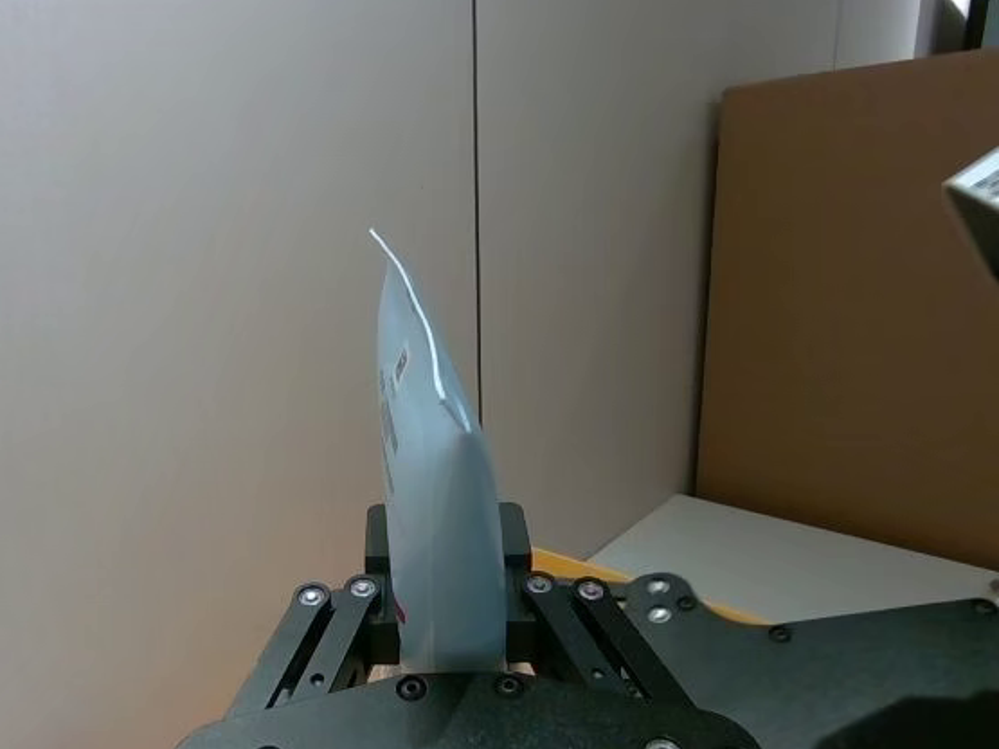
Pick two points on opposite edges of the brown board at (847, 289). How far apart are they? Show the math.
True size ≈ 51.2 cm
Endpoints: (847, 71), (847, 532)
Apparent size = 532 − 71 = 461 px
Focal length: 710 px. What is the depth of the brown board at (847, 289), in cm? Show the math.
Depth = focal length × true size / apparent size = 710 × 51.2 / 461 = 78.9 cm
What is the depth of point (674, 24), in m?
0.738
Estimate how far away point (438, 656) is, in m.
0.140
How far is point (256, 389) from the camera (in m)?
0.430
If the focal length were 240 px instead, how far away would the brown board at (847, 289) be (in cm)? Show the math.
Depth = focal length × true size / apparent size = 240 × 51.2 / 461 = 26.7 cm
